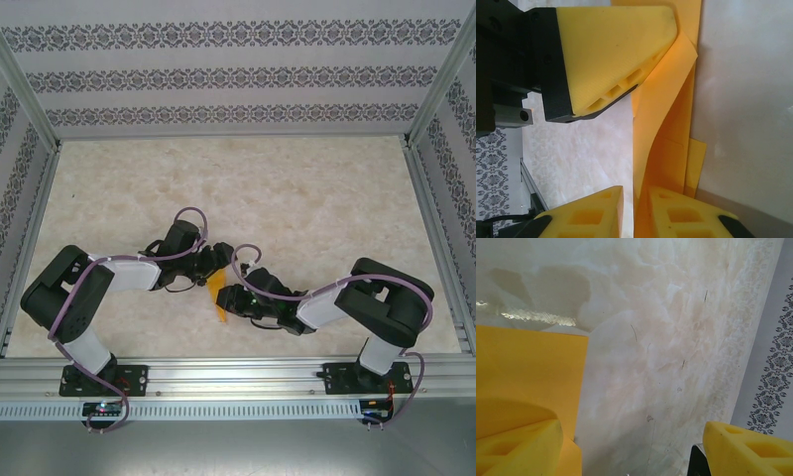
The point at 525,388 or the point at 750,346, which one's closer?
The point at 525,388
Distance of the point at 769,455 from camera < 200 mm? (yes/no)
Yes
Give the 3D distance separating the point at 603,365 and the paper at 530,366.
42 mm
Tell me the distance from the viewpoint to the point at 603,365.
112 mm
